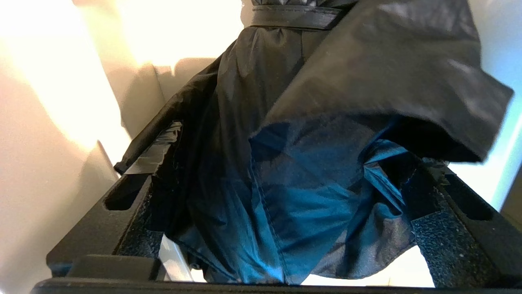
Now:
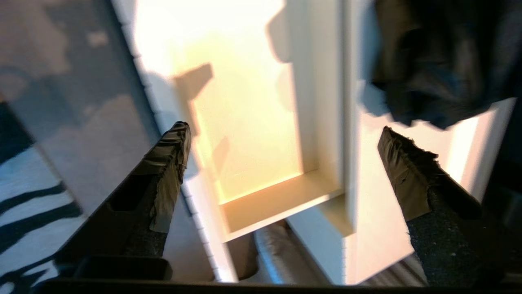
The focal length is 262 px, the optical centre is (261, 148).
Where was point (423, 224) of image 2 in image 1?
on the gripper
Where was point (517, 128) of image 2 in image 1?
out of view
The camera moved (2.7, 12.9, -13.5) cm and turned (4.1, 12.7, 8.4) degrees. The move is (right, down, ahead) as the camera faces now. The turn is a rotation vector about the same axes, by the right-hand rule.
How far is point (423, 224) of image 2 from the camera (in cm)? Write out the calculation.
In image 1: it moves with the camera, so can't triangulate
Depth by eye ≈ 9.2 cm
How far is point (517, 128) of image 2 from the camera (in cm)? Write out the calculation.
In image 1: out of view, so can't triangulate
Depth by eye ≈ 42.2 cm
